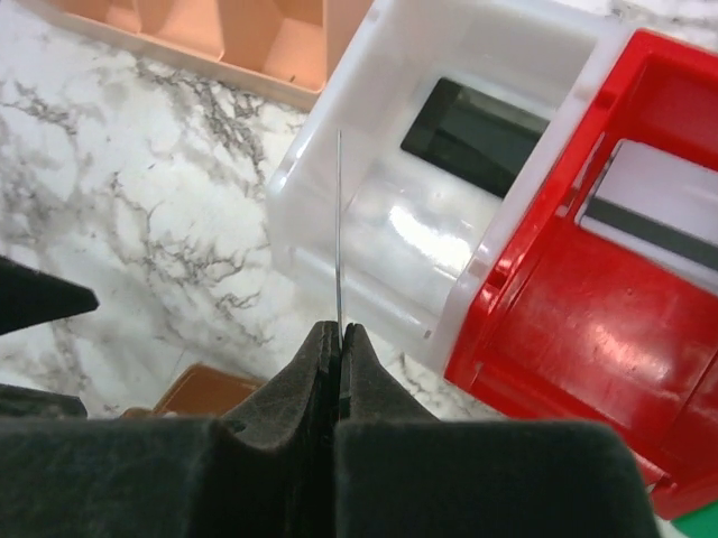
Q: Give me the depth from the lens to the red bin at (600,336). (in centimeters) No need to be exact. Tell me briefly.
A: 26 centimetres.
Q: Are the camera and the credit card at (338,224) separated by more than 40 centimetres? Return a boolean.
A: False
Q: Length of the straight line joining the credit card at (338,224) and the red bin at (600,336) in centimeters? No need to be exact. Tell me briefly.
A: Looks like 17 centimetres.
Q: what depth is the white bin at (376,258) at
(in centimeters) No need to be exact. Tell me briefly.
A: Its depth is about 31 centimetres.
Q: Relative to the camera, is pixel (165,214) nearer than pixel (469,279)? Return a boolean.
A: False
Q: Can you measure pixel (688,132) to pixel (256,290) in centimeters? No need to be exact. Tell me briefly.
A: Best guess: 27 centimetres.
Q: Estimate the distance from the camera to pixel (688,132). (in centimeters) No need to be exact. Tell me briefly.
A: About 24 centimetres.
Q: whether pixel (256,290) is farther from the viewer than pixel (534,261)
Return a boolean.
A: True
